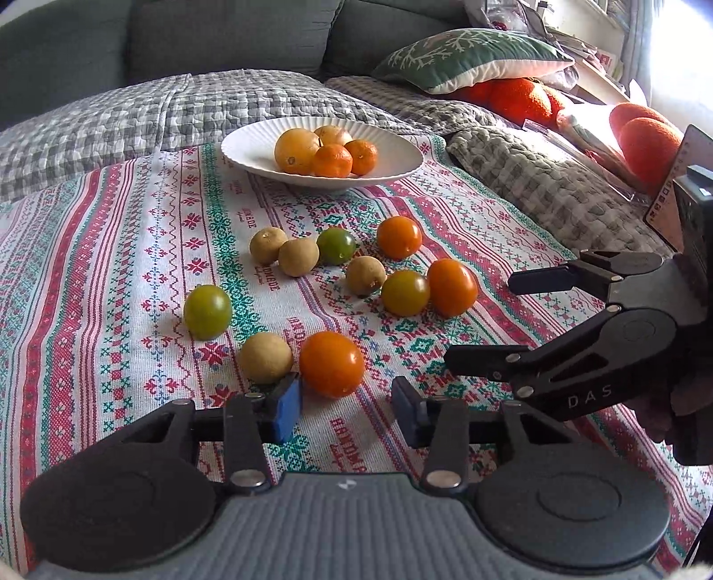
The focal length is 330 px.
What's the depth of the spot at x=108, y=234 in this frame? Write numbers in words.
two hundred twenty-three millimetres
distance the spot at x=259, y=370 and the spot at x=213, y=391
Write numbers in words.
twenty-nine millimetres
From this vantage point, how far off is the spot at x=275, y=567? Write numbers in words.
thirty-nine millimetres
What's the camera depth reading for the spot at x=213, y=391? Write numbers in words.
one hundred fifty-four millimetres
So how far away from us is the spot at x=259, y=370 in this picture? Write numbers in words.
one hundred fifty millimetres
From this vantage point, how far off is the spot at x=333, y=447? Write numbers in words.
one hundred forty-three millimetres
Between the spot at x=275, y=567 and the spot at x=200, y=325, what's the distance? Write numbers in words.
one hundred forty-four millimetres
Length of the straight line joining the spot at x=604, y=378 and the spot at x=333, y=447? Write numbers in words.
one hundred twenty-one millimetres
